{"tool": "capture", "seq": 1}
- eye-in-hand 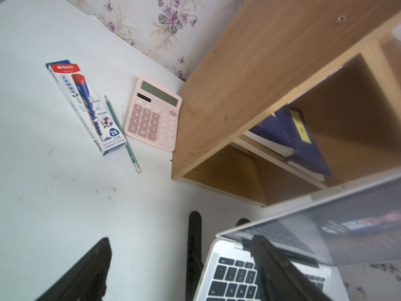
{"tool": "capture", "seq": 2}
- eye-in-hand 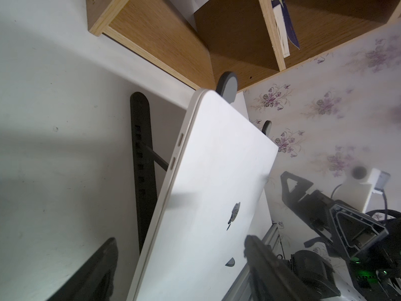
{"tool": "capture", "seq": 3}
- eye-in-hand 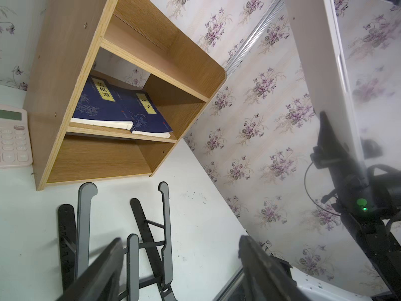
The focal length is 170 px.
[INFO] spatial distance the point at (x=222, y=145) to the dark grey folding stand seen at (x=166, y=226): 65 centimetres
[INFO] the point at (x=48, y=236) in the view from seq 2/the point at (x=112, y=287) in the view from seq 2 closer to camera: The point at (x=112, y=287) in the view from seq 2
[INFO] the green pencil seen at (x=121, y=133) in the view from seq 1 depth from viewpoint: 32 centimetres
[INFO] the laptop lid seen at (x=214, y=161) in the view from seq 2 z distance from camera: 14 centimetres
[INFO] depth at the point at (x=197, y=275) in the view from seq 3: 46 centimetres
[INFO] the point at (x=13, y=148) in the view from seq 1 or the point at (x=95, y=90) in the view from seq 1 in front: The point at (x=13, y=148) in the view from seq 1
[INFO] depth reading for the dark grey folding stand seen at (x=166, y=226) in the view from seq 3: 39 centimetres
